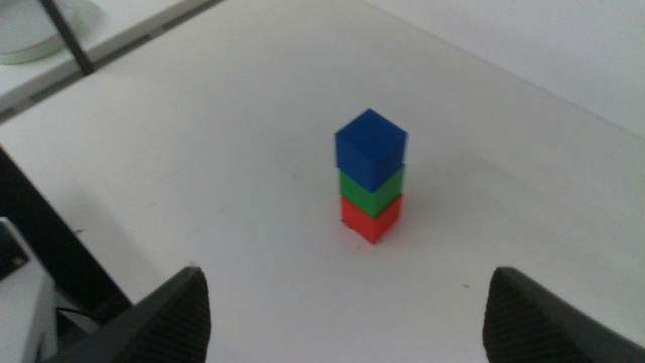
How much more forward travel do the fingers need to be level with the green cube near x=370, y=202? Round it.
32cm in the pointing direction.
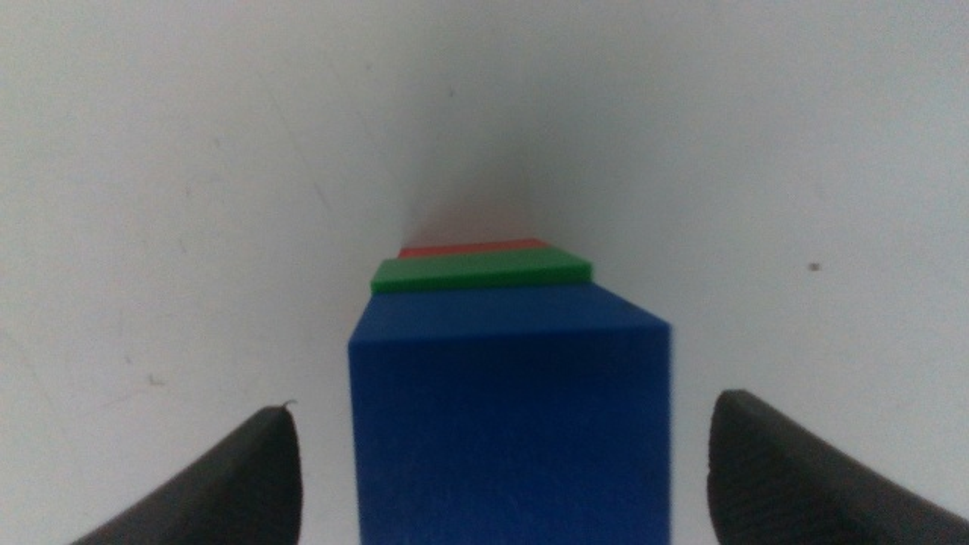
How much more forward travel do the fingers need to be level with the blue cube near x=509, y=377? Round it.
2cm in the pointing direction.
